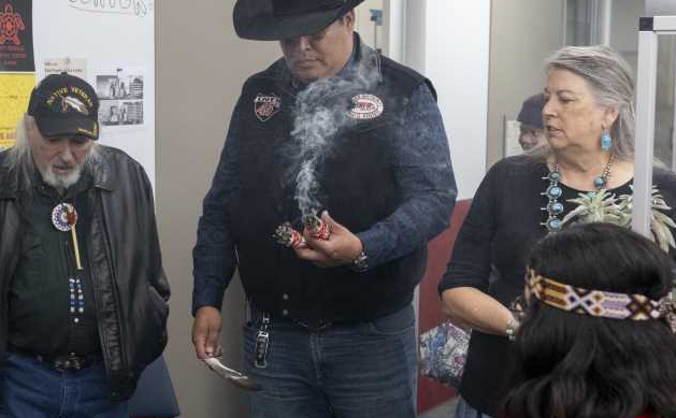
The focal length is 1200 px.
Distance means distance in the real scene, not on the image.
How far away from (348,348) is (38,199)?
107 cm

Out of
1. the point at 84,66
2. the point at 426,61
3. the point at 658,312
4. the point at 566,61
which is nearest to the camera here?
the point at 658,312

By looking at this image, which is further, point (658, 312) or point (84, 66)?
point (84, 66)

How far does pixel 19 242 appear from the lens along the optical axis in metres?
3.60

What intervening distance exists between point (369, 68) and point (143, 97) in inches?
55.1

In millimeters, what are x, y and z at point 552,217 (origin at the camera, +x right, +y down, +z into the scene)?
(589, 24, 3295)

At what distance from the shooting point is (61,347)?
3.64 m

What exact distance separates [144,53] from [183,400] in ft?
4.84

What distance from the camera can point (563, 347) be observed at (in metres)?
2.01

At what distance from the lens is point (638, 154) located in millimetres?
2463

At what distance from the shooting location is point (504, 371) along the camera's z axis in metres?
3.43

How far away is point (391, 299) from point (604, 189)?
0.72 m

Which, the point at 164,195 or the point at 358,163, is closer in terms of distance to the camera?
the point at 358,163

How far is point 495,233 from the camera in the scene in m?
3.44

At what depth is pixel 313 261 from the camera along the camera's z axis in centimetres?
333

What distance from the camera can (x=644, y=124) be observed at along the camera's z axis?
245cm

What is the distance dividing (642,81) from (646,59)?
0.15 feet

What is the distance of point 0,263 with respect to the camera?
3549mm

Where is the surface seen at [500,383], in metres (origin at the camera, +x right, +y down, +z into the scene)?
(0.47, 0.50, 3.46)

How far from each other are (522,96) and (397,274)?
4.89 meters

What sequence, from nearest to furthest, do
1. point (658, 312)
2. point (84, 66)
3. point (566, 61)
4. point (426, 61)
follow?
1. point (658, 312)
2. point (566, 61)
3. point (84, 66)
4. point (426, 61)

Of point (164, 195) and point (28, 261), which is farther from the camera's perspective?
point (164, 195)

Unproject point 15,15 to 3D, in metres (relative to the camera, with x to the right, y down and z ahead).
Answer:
(-1.08, -0.65, 3.98)
